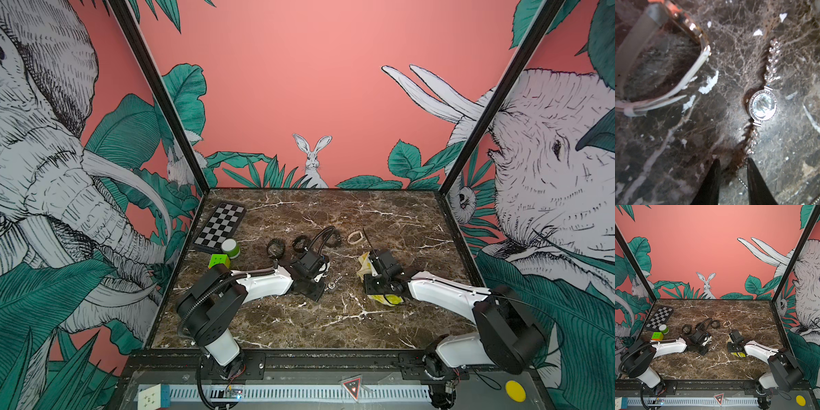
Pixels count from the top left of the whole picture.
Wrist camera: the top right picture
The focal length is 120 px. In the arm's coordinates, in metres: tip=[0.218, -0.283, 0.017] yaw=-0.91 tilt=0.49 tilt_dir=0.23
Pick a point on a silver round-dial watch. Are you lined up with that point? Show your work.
Silver round-dial watch: pixel (762, 106)
Spot straight below the gripper: (731, 160)
Gap right in the picture ~ 0.029 m
Gap up in the picture ~ 0.044 m
Picture right, in the arm's axes = (cos(yaw), sin(yaw)) = (cos(-0.91), sin(-0.91)) = (0.614, -0.790)
Picture up, in the arm's axes = (-sin(yaw), cos(yaw)) = (0.790, 0.614)
Move = gap right * picture right + gap up * picture up = 0.029 * (0.614, -0.790) + 0.044 * (0.790, 0.614) = (0.053, 0.004) m
New position = tip + move = (0.218, -0.283) + (0.053, 0.004) = (0.271, -0.279) m
Length of the move = sqrt(0.053**2 + 0.004**2) = 0.053 m
Lined up (within 0.02 m)? 0.053 >= 0.02, so no
